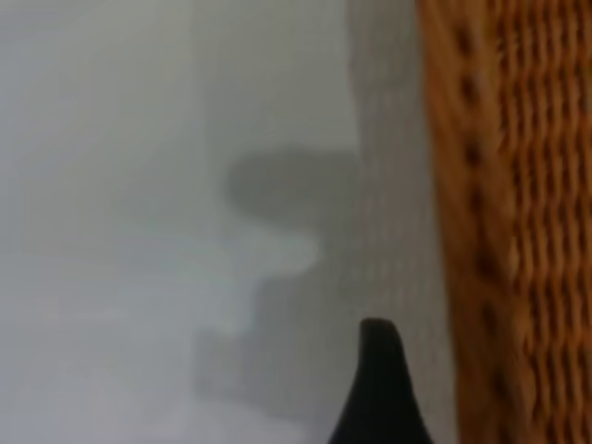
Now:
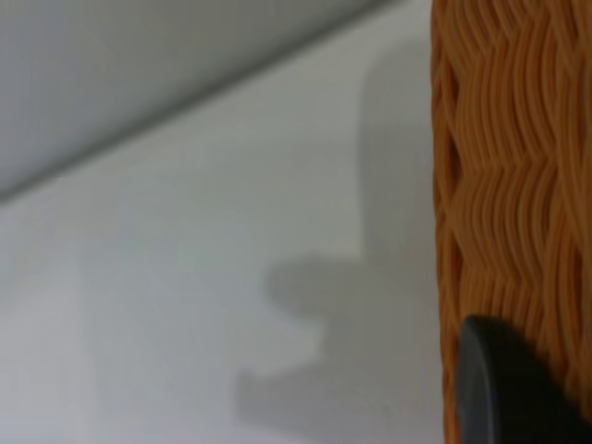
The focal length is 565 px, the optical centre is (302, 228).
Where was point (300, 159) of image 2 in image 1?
out of view
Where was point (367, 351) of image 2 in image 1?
[331, 196]
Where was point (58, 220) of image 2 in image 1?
out of view
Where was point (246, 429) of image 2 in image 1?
[167, 300]
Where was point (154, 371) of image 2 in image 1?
[38, 226]
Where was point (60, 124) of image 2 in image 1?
out of view
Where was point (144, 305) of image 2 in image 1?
[19, 137]
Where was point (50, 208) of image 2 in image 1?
out of view
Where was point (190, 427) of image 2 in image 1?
[91, 299]
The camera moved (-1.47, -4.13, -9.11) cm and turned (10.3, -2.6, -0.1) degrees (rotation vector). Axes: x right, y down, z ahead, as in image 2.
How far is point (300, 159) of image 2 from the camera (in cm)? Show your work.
Same point in image 1: out of view, so can't triangulate
Estimated depth ≈ 35.2 cm
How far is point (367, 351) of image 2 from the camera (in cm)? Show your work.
Same point in image 1: (331, 196)
Lens distortion: small
With the camera's turn undone = (331, 196) rotated by (-10.3, 2.6, 0.1) degrees = (357, 298)
Shift in y = 298 - 351 = -53 px
Pixels from centre = 298 - 228 = 70 px
Depth = (focal length * move down - pixels from centre * move ahead) / shift = (565 * (-4.13) - 70 * (-9.11)) / (-53) = (-2333.45 - (-637.7)) / (-53) = -1695.75 / (-53) = 32.0 cm
